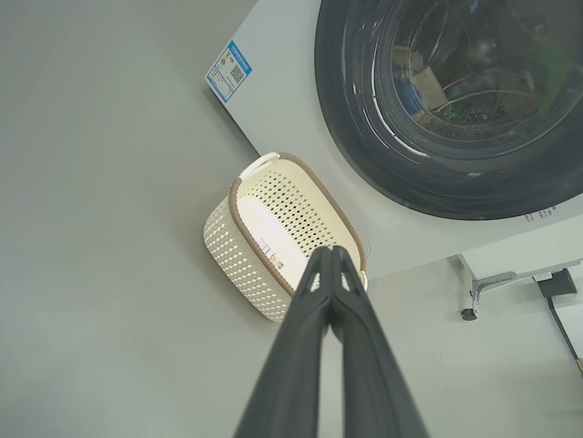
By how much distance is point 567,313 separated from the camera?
287.4cm

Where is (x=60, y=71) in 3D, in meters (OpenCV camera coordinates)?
(-0.359, -0.230, 0.491)

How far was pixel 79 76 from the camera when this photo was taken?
50.8 cm

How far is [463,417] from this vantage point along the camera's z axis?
0.877 meters

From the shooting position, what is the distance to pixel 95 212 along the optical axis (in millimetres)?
447

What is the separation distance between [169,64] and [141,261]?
1.403ft

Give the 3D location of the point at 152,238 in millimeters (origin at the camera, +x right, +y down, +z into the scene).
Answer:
(-210, 29, 484)

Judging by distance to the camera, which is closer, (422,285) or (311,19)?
(311,19)

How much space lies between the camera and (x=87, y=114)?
1.617 ft

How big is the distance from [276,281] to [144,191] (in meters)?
0.258

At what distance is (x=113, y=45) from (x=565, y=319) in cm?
433.0

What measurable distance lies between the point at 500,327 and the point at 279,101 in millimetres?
1609

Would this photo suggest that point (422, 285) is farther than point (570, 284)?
No

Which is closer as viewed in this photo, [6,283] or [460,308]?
[6,283]

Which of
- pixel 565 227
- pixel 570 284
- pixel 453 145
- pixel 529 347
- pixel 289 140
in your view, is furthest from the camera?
pixel 570 284

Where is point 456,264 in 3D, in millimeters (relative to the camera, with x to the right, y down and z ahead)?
(776, 219, 1323)

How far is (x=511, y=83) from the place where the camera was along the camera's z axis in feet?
1.315

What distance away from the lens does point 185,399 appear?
424 mm

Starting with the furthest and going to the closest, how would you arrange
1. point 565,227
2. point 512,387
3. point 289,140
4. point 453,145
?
point 512,387 → point 565,227 → point 289,140 → point 453,145

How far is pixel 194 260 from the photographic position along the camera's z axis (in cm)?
51.1

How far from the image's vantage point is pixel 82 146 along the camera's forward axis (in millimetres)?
470

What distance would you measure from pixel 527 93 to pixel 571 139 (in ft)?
0.298

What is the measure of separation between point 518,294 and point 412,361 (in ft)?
5.800
